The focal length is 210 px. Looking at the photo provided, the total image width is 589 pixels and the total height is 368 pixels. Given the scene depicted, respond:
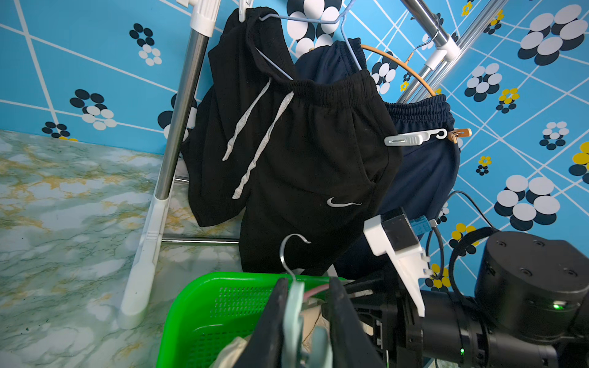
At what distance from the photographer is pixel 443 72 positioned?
77.9cm

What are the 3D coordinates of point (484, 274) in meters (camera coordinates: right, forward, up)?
(0.158, 0.181, -0.084)

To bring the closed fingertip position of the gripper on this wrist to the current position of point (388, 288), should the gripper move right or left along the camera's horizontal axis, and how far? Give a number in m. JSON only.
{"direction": "right", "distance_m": 0.092}

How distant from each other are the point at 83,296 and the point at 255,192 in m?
0.288

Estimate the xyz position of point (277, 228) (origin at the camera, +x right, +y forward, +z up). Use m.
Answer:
(-0.055, 0.426, -0.106)

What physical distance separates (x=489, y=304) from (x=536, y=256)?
0.174ft

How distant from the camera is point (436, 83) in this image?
0.802 m

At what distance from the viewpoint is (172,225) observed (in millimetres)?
445

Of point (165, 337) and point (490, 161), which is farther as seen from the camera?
point (490, 161)

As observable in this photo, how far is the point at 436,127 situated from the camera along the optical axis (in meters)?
0.390

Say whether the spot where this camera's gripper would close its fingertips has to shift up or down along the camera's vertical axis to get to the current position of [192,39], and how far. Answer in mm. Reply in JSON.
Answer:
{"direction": "up", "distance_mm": 212}

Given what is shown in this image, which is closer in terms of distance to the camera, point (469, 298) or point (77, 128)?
point (469, 298)

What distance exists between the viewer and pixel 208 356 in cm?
32.6

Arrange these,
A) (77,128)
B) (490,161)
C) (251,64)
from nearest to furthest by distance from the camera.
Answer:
(251,64) < (77,128) < (490,161)

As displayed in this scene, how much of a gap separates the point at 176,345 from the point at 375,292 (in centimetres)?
25.5

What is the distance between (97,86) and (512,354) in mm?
710

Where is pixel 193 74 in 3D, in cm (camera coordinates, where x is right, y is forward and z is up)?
(-15.8, 29.3, 13.1)

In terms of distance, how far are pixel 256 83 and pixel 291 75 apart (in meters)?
0.065

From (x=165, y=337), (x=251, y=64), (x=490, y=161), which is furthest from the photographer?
(x=490, y=161)

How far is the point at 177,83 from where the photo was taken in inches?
18.72

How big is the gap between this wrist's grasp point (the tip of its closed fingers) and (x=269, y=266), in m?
0.419

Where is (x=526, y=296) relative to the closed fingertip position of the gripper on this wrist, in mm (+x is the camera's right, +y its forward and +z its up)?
(162, 55, -35)

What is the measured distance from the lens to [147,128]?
50.8 cm

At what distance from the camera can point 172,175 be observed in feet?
1.255

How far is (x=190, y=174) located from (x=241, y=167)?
0.174 m

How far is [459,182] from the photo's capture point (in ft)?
2.352

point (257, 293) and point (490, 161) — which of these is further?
point (490, 161)
